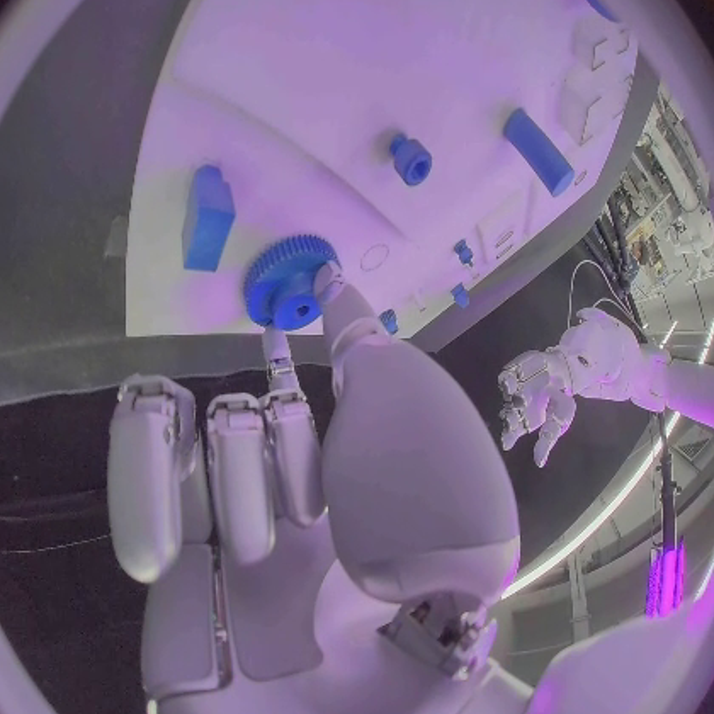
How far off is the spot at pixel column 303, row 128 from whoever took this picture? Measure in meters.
Its depth is about 0.060 meters.

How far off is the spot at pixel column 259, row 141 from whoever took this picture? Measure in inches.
About 2.5 inches from the camera.

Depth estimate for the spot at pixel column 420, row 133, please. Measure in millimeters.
77 millimeters.

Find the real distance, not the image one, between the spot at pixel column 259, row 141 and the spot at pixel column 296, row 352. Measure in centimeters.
Roughly 18.1 centimeters.

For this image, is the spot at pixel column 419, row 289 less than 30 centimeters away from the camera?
yes

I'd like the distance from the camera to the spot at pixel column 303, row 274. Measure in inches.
Close to 4.6 inches.

